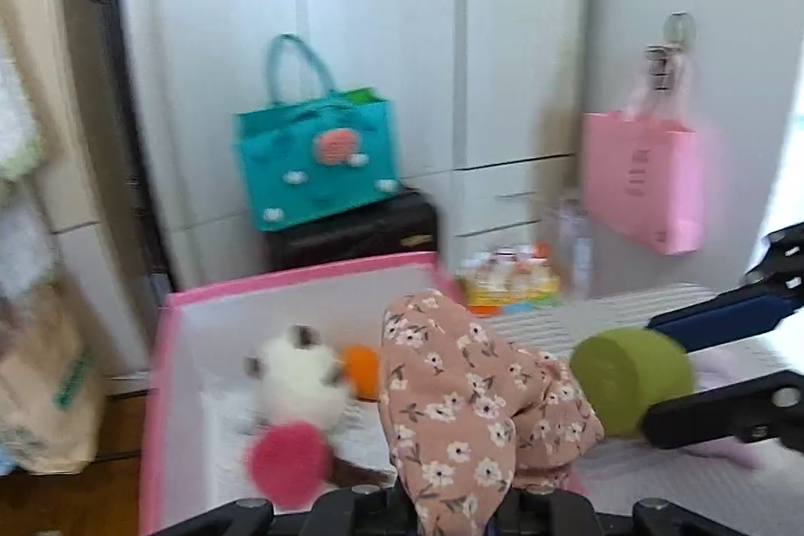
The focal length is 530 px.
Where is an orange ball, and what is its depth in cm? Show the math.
Position in the image: (360, 362)
Endpoints: (360, 345), (360, 399)
Apparent span = 399 − 345 = 54 px
Actual span ≈ 4.3 cm
Depth = focal length × actual span ÷ apparent span = 530 × 4.3 ÷ 54 = 42.2 cm
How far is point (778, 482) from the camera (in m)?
0.361
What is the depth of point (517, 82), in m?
1.157
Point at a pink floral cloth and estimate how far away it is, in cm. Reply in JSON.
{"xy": [482, 416], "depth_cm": 11.8}
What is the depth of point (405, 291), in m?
0.415
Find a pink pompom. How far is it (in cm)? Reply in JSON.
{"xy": [333, 146], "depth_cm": 87.2}
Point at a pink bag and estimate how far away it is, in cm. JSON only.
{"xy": [642, 168], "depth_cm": 101.8}
